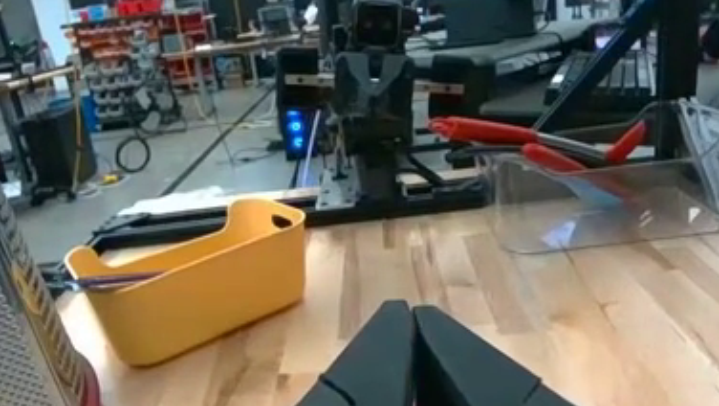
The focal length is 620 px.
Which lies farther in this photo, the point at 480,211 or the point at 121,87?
the point at 121,87

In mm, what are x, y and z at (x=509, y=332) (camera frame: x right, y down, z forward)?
(100, 86, 410)

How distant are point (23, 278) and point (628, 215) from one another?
0.462m

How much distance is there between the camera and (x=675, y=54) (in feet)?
2.322

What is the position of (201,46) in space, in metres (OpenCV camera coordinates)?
(-1.084, -1.069, 4.277)

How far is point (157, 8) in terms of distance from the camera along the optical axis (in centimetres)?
425.8

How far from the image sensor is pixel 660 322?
15.53 inches

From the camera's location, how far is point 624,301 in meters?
0.421

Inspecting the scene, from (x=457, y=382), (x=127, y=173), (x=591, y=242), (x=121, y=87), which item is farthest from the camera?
(x=121, y=87)

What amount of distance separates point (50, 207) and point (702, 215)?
128.75 inches

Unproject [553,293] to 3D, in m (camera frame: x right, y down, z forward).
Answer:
(0.139, 0.065, 0.444)

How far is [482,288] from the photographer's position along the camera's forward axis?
0.463 m

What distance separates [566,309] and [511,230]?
4.93 inches

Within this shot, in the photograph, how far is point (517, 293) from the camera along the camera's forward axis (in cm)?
45.1

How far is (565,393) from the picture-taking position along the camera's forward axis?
0.352m

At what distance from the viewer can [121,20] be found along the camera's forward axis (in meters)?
4.253

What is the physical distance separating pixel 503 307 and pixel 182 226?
355mm

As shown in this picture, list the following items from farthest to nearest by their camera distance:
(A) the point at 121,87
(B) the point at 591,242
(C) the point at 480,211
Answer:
(A) the point at 121,87 → (C) the point at 480,211 → (B) the point at 591,242

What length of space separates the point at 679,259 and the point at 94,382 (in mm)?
425

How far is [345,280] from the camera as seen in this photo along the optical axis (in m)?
0.506

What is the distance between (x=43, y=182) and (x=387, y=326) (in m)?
3.842

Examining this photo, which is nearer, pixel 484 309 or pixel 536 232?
pixel 484 309
